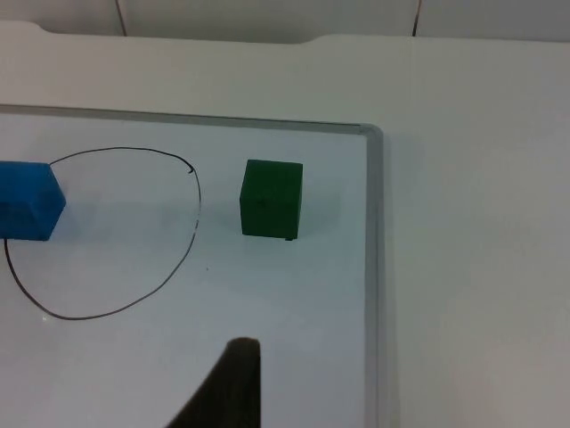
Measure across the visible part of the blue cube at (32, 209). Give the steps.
Physical size ≈ 6.7 cm
Endpoints: (32, 162), (32, 240)
Size in pixels = 240 − 162 = 78 px
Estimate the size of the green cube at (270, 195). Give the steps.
Physical size ≈ 6.7 cm
Endpoints: (267, 237), (273, 161)
Size in pixels = √((273 − 267)² + (237 − 161)²) = 76 px
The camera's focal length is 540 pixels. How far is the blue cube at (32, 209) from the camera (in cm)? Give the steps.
Depth = focal length × physical size / size in pixels = 540 × 6.7 / 78 = 46.4 cm
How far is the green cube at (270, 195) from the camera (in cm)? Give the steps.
Depth = focal length × physical size / size in pixels = 540 × 6.7 / 76 = 47.6 cm
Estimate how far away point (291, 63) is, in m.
0.681
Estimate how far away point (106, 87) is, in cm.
64.8
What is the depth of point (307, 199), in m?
0.519
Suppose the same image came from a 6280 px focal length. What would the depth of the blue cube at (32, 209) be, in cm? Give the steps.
Depth = focal length × physical size / size in pixels = 6280 × 6.7 / 78 = 539.4 cm
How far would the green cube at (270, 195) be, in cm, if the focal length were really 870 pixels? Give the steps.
Depth = focal length × physical size / size in pixels = 870 × 6.7 / 76 = 76.7 cm
